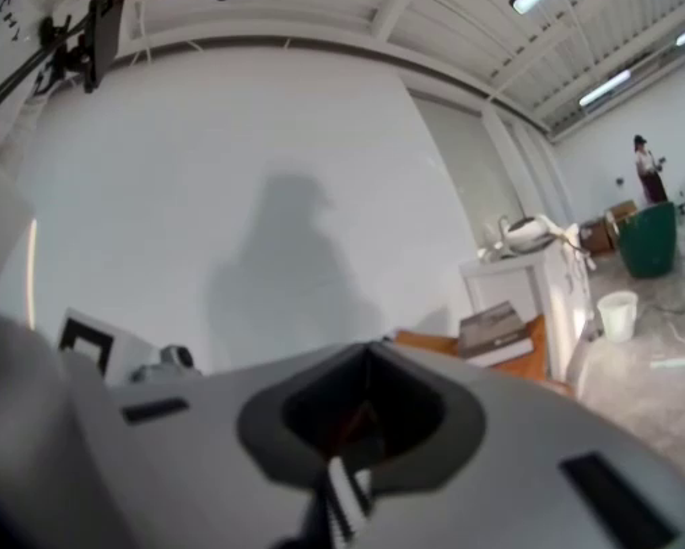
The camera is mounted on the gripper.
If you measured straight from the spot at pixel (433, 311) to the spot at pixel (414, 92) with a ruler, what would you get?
220.8 cm
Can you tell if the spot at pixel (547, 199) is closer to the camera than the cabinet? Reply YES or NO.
NO
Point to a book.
(495, 327)
